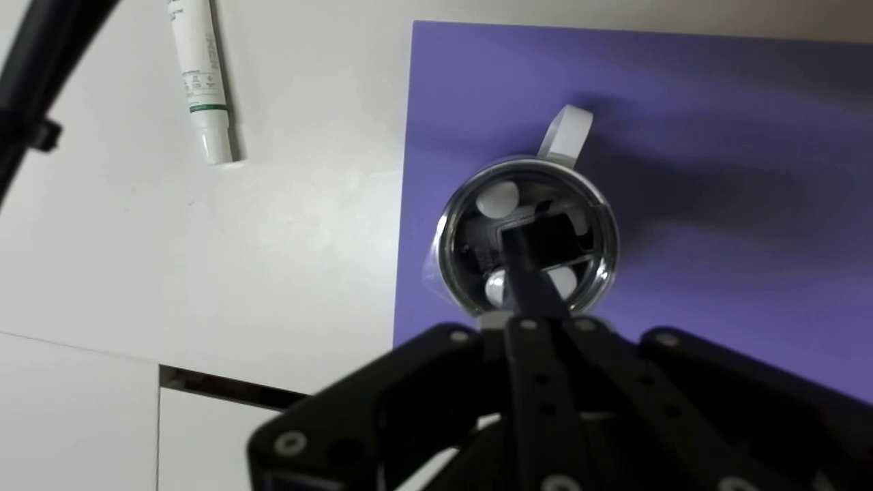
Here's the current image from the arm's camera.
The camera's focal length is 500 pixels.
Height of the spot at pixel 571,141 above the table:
3.4 inches
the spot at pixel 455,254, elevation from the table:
3.9 inches
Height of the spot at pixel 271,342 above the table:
0.0 inches
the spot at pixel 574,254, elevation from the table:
3.9 inches
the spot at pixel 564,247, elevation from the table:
3.9 inches
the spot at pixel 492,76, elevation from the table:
0.0 inches
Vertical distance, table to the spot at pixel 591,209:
3.9 inches
